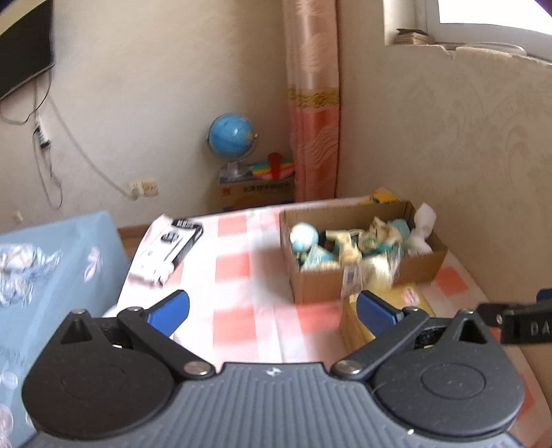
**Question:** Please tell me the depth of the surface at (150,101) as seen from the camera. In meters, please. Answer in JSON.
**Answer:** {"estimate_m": 1.021}

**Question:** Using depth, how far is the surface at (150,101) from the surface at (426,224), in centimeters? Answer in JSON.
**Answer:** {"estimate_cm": 123.7}

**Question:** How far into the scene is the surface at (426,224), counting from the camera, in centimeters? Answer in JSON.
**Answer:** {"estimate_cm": 32.8}

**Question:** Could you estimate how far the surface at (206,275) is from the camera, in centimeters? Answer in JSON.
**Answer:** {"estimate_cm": 39.0}

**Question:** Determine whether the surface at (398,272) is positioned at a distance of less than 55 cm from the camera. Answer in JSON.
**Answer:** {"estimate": true}

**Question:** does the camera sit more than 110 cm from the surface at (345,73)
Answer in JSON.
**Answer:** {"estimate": false}

